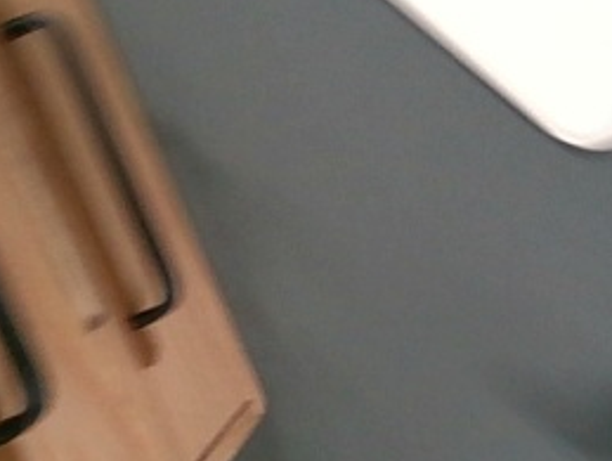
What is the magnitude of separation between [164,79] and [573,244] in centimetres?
27.8

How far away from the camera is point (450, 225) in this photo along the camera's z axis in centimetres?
57.0

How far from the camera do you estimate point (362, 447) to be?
23.97 inches

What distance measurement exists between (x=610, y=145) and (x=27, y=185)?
0.332 m

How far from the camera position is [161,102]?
23.40 inches

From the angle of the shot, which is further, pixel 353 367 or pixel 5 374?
pixel 353 367

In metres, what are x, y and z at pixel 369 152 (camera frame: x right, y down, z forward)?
(0.040, -0.048, 0.572)

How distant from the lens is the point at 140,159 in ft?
1.849

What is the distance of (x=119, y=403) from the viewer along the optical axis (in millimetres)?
443

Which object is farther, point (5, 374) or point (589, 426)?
point (589, 426)

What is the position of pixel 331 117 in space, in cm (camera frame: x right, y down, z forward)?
(1.6, -7.0, 57.3)

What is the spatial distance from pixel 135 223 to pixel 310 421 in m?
0.200

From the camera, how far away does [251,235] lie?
0.599 m

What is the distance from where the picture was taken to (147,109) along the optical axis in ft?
1.961

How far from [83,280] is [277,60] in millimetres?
201

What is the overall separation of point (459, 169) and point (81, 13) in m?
0.248

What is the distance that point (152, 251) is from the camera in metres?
0.498

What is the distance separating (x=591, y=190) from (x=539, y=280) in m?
0.064

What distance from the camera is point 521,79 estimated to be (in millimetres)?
544

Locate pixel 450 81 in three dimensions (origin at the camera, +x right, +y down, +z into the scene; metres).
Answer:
(0.087, -0.090, 0.554)
